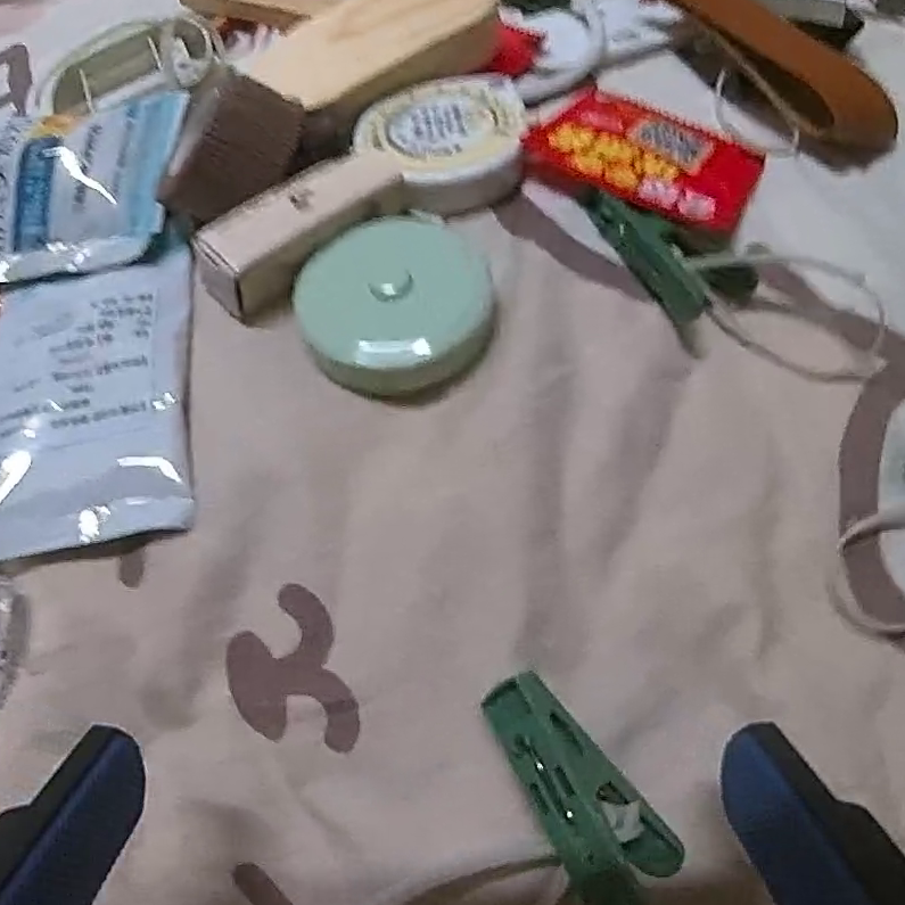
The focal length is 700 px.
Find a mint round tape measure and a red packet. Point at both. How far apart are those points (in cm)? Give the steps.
Mint round tape measure: pixel (395, 309), depth ≈ 15.2 cm
Red packet: pixel (648, 157), depth ≈ 16.1 cm
Gap in the image plane ≈ 8.3 cm
Depth gap = 16.1 - 15.2 = 0.9 cm
Straight-line distance = √(gap in the image plane² + depth gap²) = √(8.3² + 0.9²) = 8.3 cm
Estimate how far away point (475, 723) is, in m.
0.136
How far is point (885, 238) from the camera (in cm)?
16.2
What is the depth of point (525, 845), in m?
0.128
